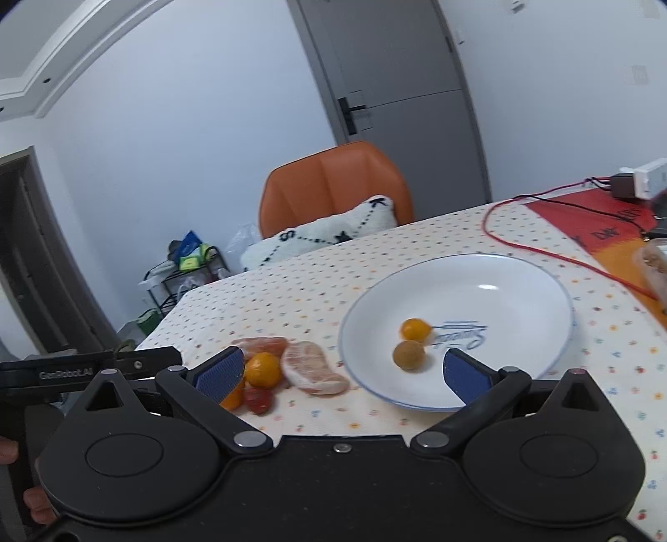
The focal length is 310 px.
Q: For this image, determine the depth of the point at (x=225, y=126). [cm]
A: 170.7 centimeters
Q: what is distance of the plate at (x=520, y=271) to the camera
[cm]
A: 27.6 centimeters
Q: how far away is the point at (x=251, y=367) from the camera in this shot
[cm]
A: 28.2 centimeters
